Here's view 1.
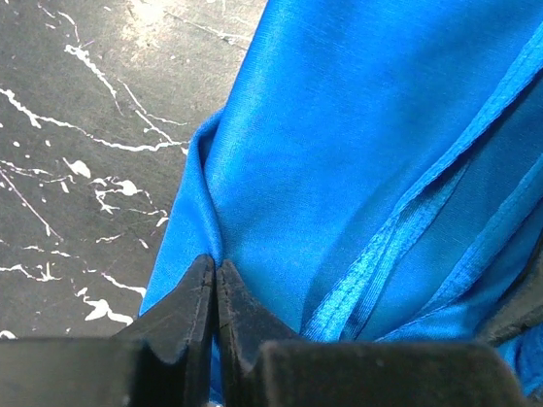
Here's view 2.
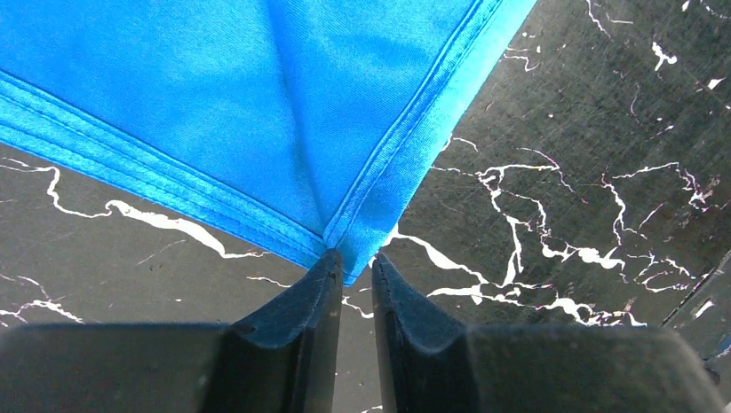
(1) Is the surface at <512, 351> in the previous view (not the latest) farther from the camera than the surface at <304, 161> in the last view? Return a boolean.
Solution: False
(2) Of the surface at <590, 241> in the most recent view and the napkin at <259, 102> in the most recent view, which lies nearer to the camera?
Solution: napkin at <259, 102> in the most recent view
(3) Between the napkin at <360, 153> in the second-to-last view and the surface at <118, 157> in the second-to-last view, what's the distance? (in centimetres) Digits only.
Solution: 9
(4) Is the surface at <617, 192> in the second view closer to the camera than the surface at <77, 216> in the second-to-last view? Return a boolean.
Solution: False
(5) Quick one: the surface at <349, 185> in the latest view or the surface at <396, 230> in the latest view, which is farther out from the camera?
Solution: surface at <396, 230> in the latest view
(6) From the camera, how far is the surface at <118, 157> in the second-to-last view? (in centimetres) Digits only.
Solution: 16
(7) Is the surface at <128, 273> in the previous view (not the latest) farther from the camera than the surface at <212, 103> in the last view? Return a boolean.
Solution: True
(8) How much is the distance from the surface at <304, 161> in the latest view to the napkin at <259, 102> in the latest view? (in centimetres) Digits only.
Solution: 3
